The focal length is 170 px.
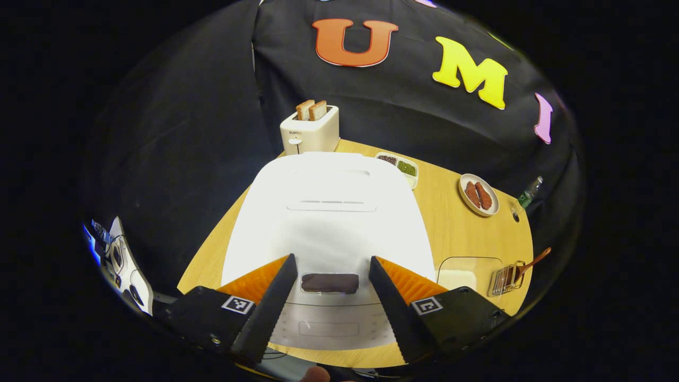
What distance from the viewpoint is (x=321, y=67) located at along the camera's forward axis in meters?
0.45

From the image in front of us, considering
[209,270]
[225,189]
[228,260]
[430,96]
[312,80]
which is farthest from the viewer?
[225,189]

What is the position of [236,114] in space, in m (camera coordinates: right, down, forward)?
(-0.400, -0.346, 0.506)

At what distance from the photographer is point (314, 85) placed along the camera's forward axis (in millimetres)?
510

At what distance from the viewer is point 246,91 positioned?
1.552ft

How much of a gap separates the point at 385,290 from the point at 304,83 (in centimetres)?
70.3

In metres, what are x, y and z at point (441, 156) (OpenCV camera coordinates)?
(0.421, -0.172, 0.593)

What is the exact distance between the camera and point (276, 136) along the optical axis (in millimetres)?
733

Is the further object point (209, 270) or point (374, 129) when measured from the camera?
point (374, 129)

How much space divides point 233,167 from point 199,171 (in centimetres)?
16.4

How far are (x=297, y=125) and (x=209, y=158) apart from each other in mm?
428

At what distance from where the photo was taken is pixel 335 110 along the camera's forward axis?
0.45 meters

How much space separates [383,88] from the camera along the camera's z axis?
1.542ft

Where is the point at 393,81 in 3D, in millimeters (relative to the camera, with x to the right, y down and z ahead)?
(189, -434, 443)

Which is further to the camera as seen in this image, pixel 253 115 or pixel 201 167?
pixel 253 115

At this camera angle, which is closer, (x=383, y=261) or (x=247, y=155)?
(x=383, y=261)

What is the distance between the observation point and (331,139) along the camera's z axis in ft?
1.55

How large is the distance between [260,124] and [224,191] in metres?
0.38

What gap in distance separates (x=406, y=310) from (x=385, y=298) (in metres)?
0.04

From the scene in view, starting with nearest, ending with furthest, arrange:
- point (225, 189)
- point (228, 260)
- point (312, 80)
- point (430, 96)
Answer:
point (228, 260)
point (430, 96)
point (312, 80)
point (225, 189)

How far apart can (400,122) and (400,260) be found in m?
0.57

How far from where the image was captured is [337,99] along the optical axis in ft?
1.77

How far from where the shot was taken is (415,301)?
68 mm
